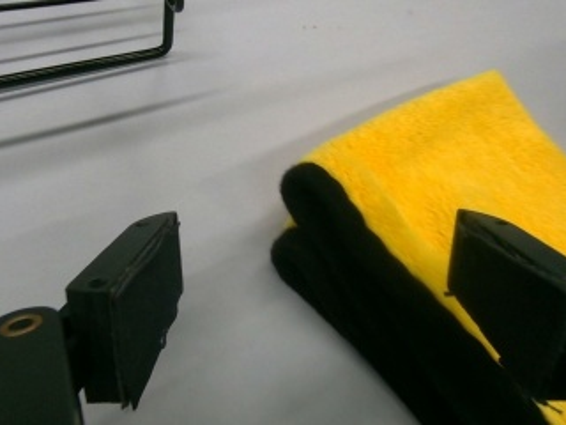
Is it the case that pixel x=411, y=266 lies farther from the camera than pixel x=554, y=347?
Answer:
Yes
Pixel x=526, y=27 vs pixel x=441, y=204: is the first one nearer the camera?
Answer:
No
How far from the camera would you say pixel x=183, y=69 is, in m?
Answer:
That's 0.170 m.
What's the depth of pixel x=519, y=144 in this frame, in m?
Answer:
Depth: 0.190 m.
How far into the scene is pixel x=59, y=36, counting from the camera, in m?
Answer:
The depth is 0.161 m.
